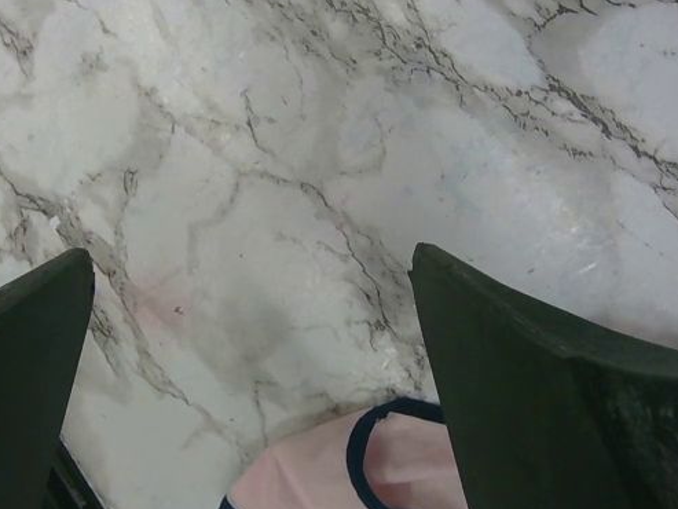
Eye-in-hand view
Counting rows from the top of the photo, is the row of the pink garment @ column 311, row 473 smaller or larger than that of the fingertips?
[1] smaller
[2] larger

[2] larger

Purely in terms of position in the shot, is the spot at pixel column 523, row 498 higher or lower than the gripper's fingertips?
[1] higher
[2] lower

[2] lower

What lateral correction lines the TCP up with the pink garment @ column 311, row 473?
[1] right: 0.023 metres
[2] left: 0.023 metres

[1] right: 0.023 metres

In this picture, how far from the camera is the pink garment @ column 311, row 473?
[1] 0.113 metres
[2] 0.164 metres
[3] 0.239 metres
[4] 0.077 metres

[3] 0.239 metres

